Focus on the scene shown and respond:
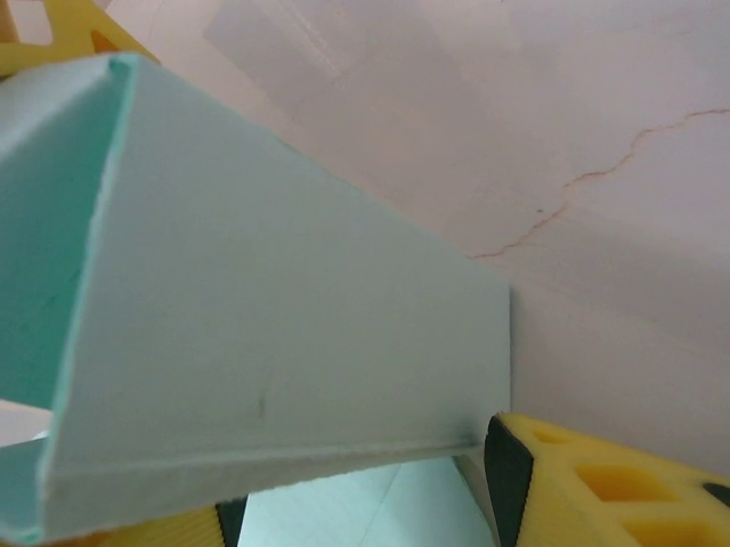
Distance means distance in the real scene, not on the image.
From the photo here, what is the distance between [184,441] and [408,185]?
123mm

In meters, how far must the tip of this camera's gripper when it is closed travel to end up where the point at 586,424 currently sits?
0.049

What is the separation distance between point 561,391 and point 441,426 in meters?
0.036

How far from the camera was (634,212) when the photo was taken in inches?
4.33

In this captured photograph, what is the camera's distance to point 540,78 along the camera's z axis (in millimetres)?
141

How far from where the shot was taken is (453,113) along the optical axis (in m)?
0.156

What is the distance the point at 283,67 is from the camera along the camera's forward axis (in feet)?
0.779

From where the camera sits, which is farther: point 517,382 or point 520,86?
point 520,86

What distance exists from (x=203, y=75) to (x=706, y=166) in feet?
0.941

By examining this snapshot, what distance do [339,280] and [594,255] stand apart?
0.075 meters

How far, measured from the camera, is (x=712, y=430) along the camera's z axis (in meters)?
0.087

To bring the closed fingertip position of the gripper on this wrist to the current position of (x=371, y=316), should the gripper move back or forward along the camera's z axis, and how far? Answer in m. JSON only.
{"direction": "back", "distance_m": 0.019}

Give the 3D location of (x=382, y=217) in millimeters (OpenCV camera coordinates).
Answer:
(4, -10, 81)

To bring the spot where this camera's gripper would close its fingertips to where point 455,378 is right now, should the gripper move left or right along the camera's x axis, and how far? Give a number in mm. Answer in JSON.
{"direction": "right", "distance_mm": 18}

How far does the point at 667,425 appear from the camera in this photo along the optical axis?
0.091 meters

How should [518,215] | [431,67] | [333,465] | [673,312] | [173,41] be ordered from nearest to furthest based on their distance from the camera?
[333,465] < [673,312] < [518,215] < [431,67] < [173,41]

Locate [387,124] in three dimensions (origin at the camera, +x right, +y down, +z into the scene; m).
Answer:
(0.009, -0.058, 0.174)

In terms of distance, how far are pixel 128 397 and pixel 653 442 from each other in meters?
0.098

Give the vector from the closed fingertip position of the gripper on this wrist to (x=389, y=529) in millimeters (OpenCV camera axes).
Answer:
(6, 33, 22)

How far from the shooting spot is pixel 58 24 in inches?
3.53

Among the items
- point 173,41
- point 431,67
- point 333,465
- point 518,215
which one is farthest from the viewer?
point 173,41

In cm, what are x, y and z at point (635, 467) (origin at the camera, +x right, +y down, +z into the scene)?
(4.2, 3.0, 6.8)

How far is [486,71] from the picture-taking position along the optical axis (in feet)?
0.507

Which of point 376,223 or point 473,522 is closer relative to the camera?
point 376,223

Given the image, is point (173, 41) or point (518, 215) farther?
point (173, 41)

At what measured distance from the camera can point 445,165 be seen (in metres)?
0.150

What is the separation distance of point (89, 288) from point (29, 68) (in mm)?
65
